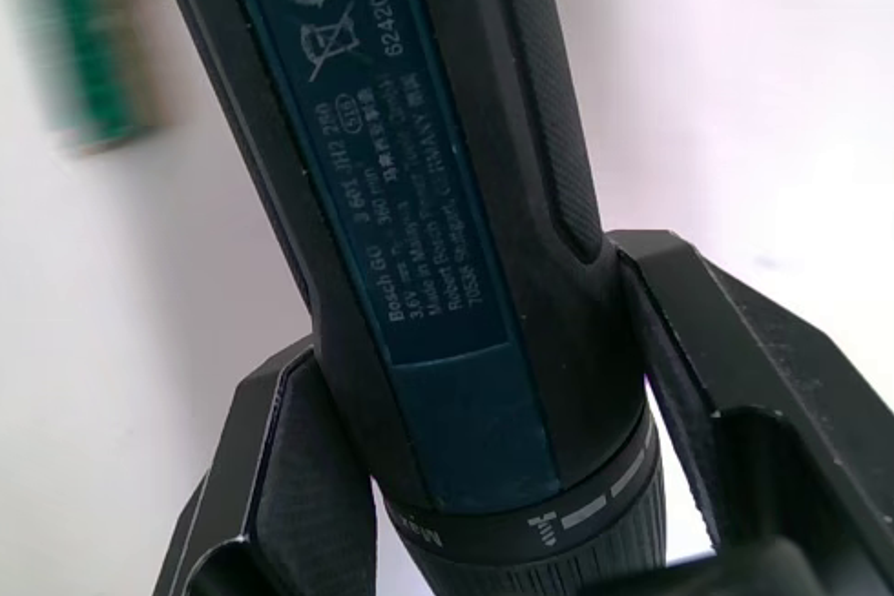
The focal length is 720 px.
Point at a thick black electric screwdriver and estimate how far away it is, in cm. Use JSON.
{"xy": [395, 84], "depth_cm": 6.0}
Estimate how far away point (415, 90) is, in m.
0.060
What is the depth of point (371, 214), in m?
0.064
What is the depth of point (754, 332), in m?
0.064
